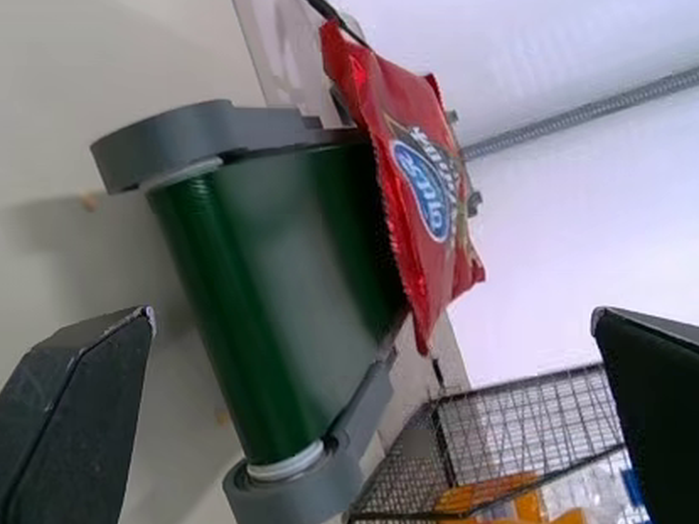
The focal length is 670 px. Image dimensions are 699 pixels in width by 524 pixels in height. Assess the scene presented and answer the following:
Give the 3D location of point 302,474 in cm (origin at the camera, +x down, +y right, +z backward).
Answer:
(5.7, -1.3, -17.5)

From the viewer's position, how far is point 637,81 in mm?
969

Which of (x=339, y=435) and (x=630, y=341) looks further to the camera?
(x=339, y=435)

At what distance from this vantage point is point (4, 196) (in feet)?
0.623

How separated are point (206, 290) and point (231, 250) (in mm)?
12

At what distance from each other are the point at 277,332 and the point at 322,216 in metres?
0.064

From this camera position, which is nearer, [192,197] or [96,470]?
[96,470]

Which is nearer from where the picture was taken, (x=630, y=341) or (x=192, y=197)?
(x=630, y=341)

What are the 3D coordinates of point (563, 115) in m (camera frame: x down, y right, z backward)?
(-0.213, 0.311, -0.993)

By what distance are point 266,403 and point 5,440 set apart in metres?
0.112

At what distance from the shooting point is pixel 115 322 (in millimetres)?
92

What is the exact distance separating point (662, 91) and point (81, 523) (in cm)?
103.0

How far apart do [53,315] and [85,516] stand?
137 mm

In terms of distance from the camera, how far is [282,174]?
19.8 cm

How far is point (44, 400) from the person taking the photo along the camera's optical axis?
2.68 inches

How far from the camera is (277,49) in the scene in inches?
17.76

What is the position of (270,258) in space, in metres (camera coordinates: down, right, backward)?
(-0.001, -0.021, -0.179)

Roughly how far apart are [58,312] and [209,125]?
3.12 inches

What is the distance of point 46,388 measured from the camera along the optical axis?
7.0cm

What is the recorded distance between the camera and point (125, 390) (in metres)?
0.092

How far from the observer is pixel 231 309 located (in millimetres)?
166
